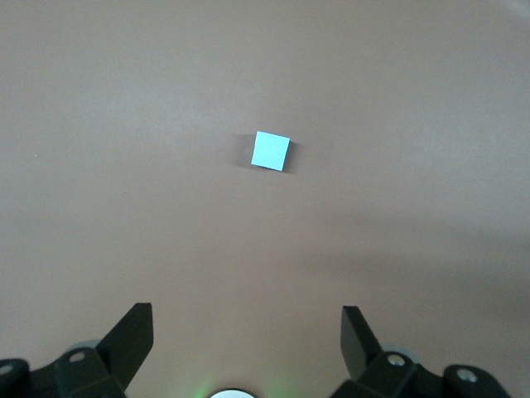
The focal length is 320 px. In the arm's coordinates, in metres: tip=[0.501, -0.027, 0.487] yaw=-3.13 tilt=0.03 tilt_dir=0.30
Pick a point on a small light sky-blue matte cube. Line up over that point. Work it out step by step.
Small light sky-blue matte cube: at (271, 147)
Where the gripper would land: (270, 209)
Offset right in the picture ≈ 0.006 m
Offset up in the picture ≈ 0.120 m
Picture right, in the arm's axes = (cos(yaw), sin(yaw)) = (cos(-3.13), sin(-3.13)) = (-1.000, -0.012)
Picture up, in the arm's axes = (-sin(yaw), cos(yaw)) = (0.012, -1.000)
Move = offset right · picture right + offset up · picture up = 0.006 · (-1.000, -0.012) + 0.120 · (0.012, -1.000) = (-0.005, -0.120) m
New position = tip + move = (0.501, -0.027) + (-0.005, -0.120) = (0.496, -0.147) m
Distance to move = √((-0.005)² + (-0.120)²) = 0.120 m
Lined up to begin with (within 0.02 m)? 0.120 ≥ 0.02, so no
